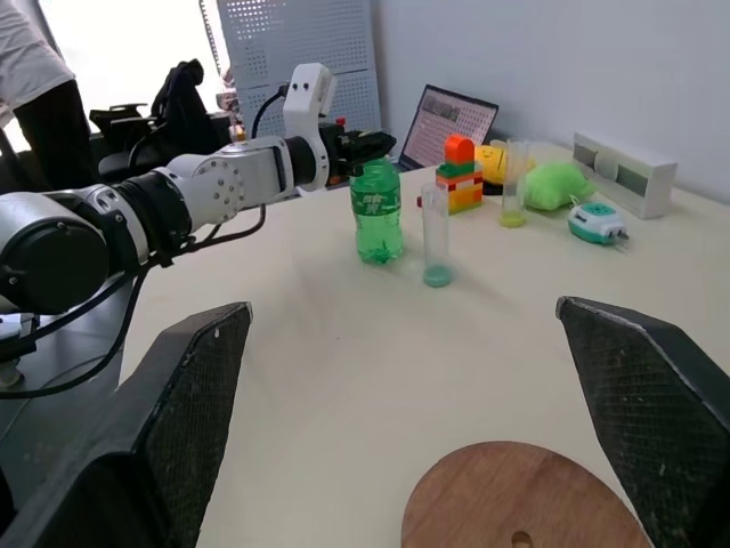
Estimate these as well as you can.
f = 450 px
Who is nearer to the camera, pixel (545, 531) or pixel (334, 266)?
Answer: Pixel (545, 531)
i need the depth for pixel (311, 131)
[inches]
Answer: 18.8 inches
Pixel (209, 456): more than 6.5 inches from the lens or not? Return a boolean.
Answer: False
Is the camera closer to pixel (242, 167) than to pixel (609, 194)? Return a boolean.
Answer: True
